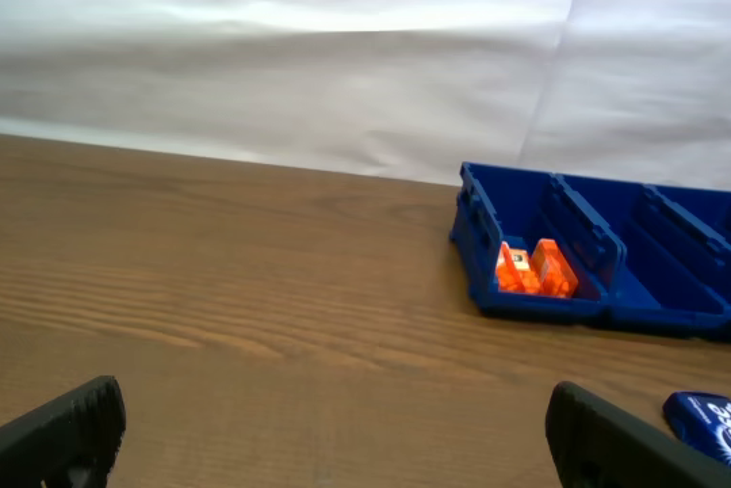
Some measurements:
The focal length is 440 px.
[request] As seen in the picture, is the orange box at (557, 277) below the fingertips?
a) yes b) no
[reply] b
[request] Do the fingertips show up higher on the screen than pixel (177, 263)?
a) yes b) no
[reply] b
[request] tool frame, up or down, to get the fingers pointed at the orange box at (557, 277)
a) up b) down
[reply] b
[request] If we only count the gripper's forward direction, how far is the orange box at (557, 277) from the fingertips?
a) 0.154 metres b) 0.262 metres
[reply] b
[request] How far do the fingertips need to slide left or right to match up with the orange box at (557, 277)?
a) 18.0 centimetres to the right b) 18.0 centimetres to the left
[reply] a
